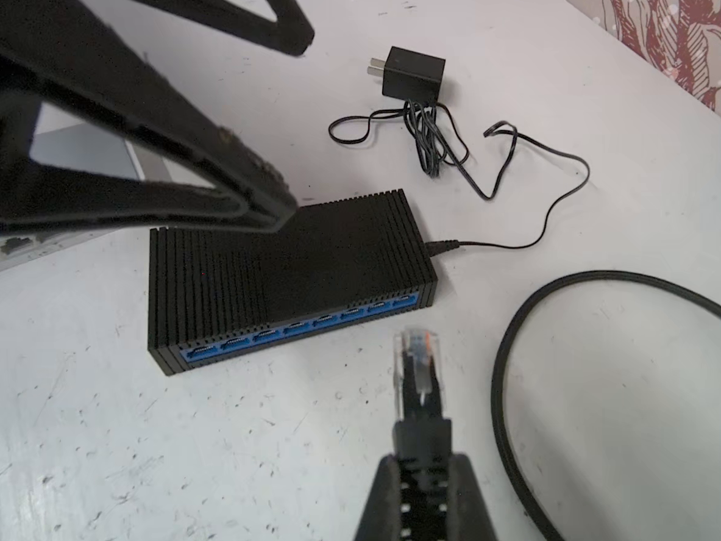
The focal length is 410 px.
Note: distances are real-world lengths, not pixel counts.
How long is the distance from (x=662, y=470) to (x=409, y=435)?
189 millimetres

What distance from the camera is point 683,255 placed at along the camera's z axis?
10.58 inches

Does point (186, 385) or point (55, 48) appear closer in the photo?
point (55, 48)

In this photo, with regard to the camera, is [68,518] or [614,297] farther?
[614,297]

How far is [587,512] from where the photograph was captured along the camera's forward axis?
0.189 meters

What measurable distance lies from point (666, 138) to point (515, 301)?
24.9 cm

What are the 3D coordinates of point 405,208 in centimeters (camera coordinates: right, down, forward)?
(2.9, -3.6, 24.6)

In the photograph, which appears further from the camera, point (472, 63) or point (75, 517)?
point (472, 63)

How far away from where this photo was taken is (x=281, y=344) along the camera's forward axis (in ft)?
0.750

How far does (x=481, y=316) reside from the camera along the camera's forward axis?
0.791 feet

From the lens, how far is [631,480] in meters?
0.196

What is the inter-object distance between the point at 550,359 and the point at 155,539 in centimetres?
20.2

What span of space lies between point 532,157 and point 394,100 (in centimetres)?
12.6

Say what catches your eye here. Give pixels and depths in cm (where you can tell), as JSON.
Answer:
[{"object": "white worktop", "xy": [31, 451], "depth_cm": 20.5}, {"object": "thin cord", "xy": [587, 175]}, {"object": "black ribbed switch box", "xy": [285, 272], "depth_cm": 22.2}, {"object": "black wall adapter", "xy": [415, 70], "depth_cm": 32.4}, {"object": "clear-tipped network plug", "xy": [416, 352]}]

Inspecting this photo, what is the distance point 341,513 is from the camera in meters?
0.191

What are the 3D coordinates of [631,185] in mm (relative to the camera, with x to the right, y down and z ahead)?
(224, -65, 304)

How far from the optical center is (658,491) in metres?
0.193

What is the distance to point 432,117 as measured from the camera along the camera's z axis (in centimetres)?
30.9
